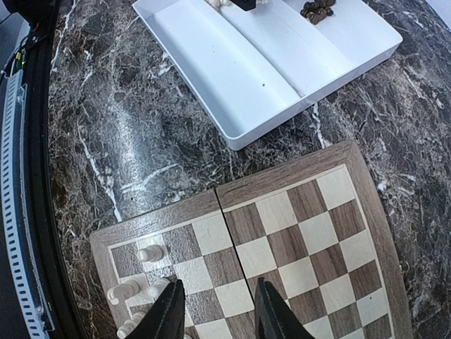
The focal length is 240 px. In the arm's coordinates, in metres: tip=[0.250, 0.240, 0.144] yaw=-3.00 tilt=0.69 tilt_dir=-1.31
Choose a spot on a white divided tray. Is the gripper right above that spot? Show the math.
White divided tray: pixel (256, 66)
Going straight down, the gripper lands at: (233, 260)
Offset right in the picture ≈ 0.030 m
Offset up in the picture ≈ 0.206 m
Picture right, in the arm's axes = (cos(yaw), sin(yaw)) = (cos(-3.00), sin(-3.00)) = (-0.990, -0.141)
Picture up, in the arm's axes = (-sin(yaw), cos(yaw)) = (0.141, -0.990)
Move = offset right × picture right + offset up × picture up = 0.030 × (-0.990, -0.141) + 0.206 × (0.141, -0.990) = (-0.001, -0.208) m
Target = tip + move = (0.250, 0.240) + (-0.001, -0.208) = (0.249, 0.032) m
Length of the move = √((-0.001)² + (-0.208)²) = 0.208 m
Lined up (within 0.02 m)? 0.208 ≥ 0.02, so no
